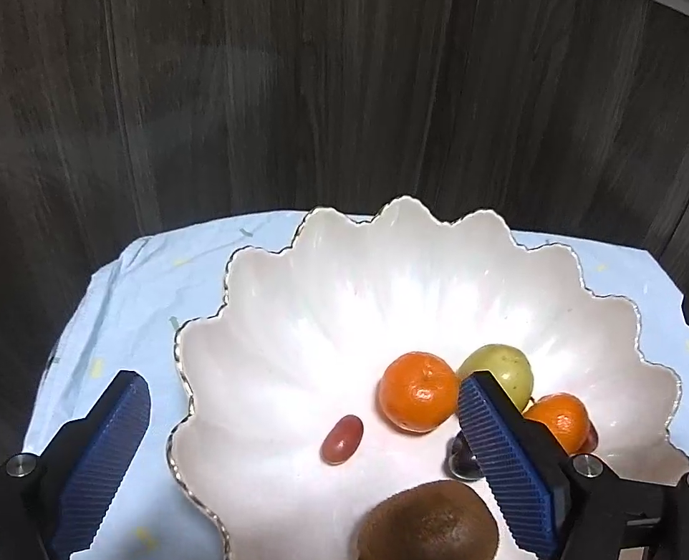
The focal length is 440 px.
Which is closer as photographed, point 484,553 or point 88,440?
point 88,440

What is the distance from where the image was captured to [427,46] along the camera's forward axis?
1.734 ft

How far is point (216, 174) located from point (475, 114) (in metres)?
0.36

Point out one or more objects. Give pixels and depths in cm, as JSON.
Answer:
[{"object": "red grape tomato", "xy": [341, 440], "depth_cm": 22.1}, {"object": "tangerine", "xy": [417, 389], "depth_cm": 22.8}, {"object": "scalloped bowl", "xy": [559, 271], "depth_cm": 28.5}]

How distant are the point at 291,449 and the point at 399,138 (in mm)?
490

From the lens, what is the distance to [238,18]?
1.132 ft

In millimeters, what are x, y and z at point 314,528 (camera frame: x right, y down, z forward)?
(-12, 122, 192)

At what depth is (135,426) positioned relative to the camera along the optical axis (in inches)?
3.81

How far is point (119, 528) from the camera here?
0.18 meters

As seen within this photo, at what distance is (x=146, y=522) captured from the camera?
186 mm

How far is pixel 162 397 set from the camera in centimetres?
24.1

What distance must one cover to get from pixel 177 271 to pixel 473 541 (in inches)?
10.69

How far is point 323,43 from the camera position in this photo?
0.42 meters

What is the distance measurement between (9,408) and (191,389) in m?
0.42

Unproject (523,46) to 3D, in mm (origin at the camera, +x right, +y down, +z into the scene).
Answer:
(228, -281, 458)

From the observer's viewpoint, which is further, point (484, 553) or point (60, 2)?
point (60, 2)

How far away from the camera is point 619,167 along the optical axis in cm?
43.0
